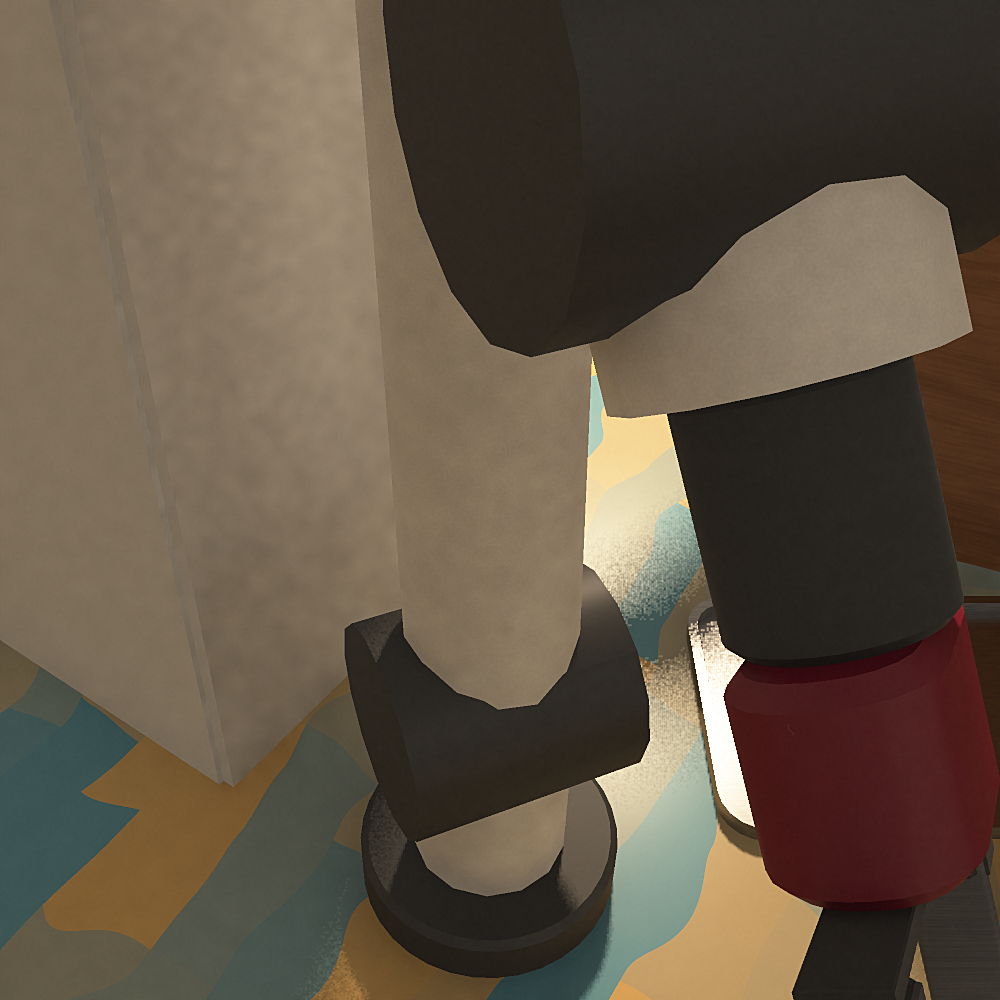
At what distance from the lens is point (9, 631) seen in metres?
0.814

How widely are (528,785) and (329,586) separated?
8.65 inches

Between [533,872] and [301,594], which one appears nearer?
[533,872]

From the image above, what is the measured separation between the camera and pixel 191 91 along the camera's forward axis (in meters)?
0.506

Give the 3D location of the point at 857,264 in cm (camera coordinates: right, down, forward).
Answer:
(6.9, -4.6, 24.6)

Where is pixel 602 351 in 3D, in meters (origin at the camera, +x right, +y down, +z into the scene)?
(0.023, -0.033, 0.280)

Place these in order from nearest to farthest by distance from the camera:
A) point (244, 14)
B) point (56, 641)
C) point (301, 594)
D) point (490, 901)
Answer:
point (244, 14) < point (490, 901) < point (301, 594) < point (56, 641)

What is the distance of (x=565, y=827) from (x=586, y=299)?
50.2 cm

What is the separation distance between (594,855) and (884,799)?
1.441 feet

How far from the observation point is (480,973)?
658 mm

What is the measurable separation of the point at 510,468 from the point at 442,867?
0.272 m

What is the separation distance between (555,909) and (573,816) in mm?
58

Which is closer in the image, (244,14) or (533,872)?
(244,14)

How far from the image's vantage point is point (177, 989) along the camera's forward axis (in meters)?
0.658

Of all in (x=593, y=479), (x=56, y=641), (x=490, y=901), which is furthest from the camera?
(x=593, y=479)

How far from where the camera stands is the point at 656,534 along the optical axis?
3.017ft

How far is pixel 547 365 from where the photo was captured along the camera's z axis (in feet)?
1.509

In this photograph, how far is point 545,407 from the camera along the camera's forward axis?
47.1 cm

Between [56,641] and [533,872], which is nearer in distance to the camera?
[533,872]

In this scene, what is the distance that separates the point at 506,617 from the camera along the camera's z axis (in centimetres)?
53.0

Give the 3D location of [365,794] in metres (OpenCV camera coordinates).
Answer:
(-0.079, 0.173, 0.749)

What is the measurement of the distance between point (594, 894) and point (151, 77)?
448 mm

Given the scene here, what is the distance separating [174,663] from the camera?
69.3cm
